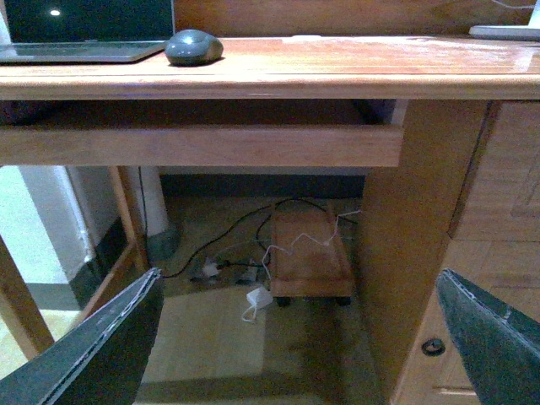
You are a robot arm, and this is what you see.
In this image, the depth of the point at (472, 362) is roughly 8.6 cm.
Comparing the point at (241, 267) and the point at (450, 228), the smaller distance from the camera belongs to the point at (450, 228).
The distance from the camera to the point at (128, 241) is 123.6 cm.
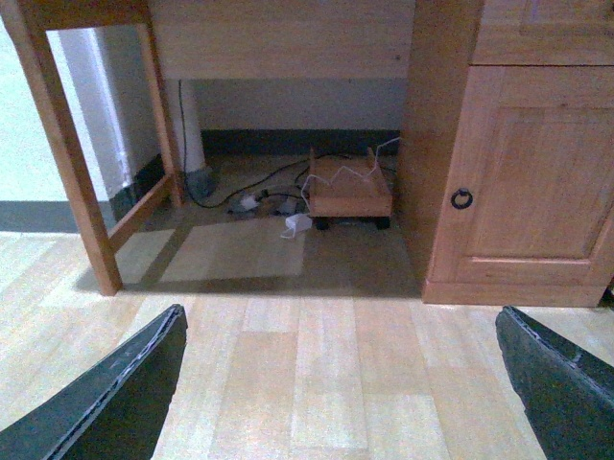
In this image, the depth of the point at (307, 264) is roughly 106.6 cm.
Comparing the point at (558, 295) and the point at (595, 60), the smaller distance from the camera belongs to the point at (595, 60).
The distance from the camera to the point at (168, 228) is 125.1 cm.
